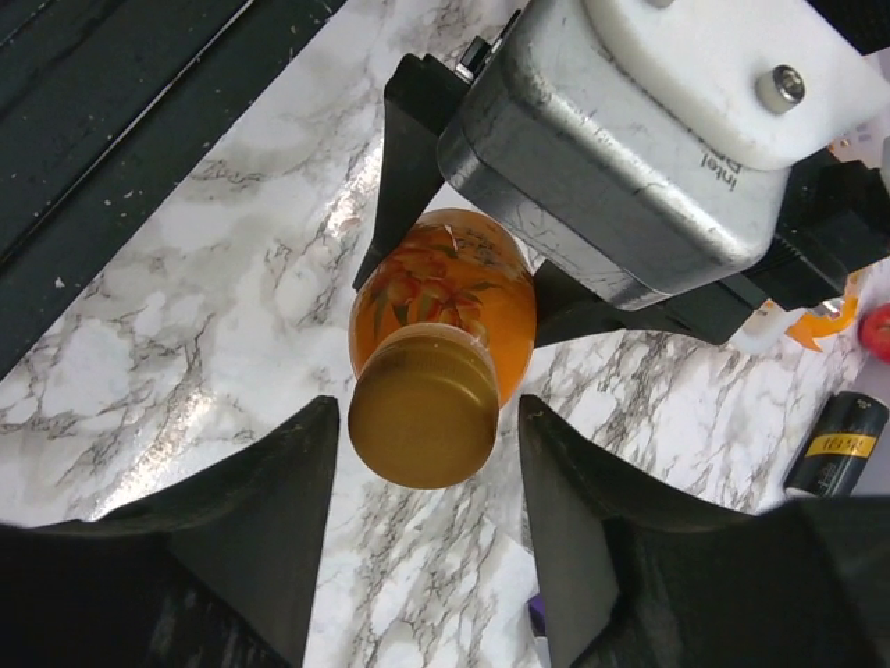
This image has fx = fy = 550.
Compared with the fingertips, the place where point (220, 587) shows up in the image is lower.
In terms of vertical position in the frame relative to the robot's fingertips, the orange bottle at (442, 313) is further up.
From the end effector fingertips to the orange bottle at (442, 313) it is 2.9 cm.
